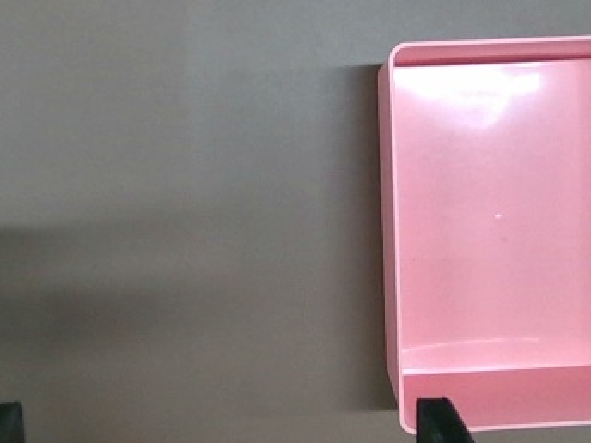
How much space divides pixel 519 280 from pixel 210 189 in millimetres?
310

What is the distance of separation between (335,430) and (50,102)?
1.372ft

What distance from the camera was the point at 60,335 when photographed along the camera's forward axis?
640mm

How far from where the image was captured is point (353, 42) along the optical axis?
0.611 m

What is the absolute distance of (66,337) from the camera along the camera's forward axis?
0.641 metres

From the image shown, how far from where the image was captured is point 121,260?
2.073 ft

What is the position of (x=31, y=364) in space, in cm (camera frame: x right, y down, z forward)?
(-25.6, 13.8, 64.3)

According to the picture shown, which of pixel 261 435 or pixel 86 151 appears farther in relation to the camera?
pixel 261 435

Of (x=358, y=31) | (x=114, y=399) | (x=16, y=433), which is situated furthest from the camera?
(x=114, y=399)

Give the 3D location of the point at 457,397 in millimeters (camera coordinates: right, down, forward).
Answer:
(147, 159, 626)

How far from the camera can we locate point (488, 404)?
61.1 cm

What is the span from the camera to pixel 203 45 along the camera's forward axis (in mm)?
604

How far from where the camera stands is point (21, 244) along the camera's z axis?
2.046 feet

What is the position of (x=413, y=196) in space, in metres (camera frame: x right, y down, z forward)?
(0.111, -0.025, 0.638)

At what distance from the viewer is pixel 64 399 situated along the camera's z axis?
2.134ft

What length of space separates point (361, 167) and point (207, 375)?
250 millimetres

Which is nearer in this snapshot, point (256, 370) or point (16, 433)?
point (16, 433)

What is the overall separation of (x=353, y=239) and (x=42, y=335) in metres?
0.313

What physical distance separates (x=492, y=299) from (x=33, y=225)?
1.461 feet

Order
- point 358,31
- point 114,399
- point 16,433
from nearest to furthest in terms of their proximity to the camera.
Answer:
1. point 16,433
2. point 358,31
3. point 114,399

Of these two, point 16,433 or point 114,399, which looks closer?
point 16,433

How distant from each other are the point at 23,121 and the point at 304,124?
264 mm

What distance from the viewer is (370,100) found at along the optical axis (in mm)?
621
